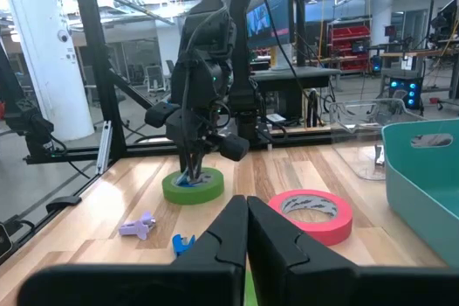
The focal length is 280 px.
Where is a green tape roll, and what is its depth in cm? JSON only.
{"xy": [206, 191], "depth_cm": 50.7}
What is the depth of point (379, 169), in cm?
54.6
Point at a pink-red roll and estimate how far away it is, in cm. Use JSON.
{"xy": [330, 232], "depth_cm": 36.0}
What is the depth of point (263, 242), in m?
0.08
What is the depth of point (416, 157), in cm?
44.3
